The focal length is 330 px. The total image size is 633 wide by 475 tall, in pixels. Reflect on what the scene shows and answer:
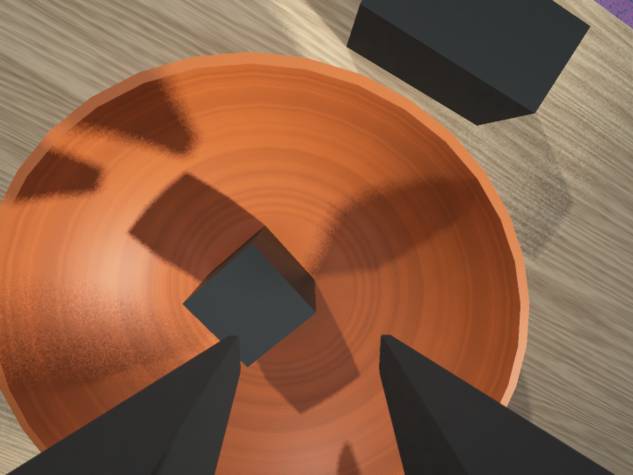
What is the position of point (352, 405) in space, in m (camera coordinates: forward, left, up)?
(0.163, -0.018, -0.082)

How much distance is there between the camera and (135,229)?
141 mm

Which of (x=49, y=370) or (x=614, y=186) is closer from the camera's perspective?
(x=49, y=370)

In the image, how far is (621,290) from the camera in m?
0.171

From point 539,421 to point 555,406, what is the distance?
0.040ft

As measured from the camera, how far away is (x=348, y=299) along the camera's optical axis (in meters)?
0.164

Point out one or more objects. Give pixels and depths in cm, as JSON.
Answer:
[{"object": "block", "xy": [255, 295], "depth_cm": 12.5}, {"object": "bowl", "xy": [201, 195], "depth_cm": 14.6}]

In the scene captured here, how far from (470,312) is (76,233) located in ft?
0.512

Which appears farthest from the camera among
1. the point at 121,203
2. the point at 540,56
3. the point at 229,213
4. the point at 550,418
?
the point at 550,418

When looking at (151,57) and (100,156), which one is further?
(151,57)

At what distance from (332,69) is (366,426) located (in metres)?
0.152

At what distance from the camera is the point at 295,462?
15.6 cm

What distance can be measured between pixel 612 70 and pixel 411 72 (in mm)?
94

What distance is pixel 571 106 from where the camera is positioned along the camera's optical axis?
15.0 centimetres

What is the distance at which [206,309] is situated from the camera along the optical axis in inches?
4.94

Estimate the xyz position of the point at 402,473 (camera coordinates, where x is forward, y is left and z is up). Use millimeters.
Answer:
(140, -36, -100)

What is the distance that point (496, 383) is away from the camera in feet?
0.406

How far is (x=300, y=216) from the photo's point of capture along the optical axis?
0.154m
